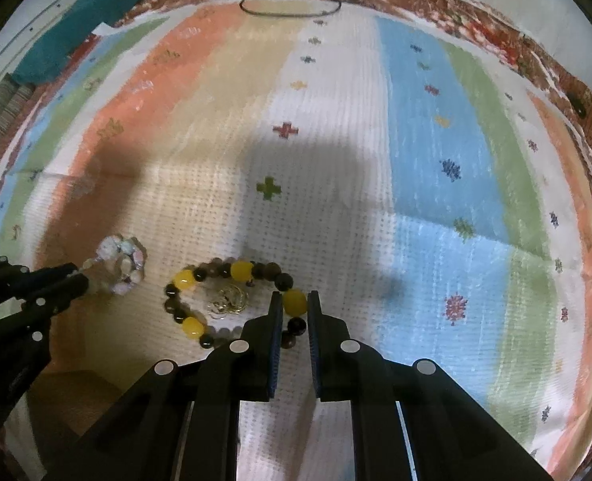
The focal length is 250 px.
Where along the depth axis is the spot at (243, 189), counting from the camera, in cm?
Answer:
Approximately 16.0 cm.
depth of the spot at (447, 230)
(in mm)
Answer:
The camera is 152 mm from the spot at (447, 230).
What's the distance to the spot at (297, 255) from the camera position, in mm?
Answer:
Roughly 148 mm.
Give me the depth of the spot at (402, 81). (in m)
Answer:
About 0.204 m.
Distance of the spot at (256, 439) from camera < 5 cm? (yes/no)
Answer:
No.
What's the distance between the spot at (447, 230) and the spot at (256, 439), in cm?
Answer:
The distance is about 19.2 cm.
